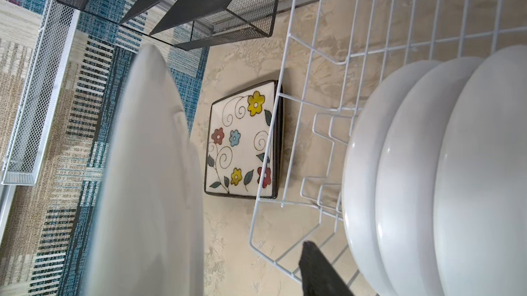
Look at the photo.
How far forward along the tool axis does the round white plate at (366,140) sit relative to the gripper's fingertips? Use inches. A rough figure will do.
3 in.

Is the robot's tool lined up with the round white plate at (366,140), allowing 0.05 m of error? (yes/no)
No.

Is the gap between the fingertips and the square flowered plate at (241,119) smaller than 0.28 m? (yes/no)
No.

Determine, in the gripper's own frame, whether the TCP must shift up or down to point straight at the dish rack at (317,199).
Down.

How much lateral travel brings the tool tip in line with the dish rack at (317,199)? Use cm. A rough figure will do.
12 cm right.

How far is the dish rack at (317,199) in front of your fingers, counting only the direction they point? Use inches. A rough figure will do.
9 in.

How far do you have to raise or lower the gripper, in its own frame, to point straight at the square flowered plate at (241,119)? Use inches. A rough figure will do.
5 in down.

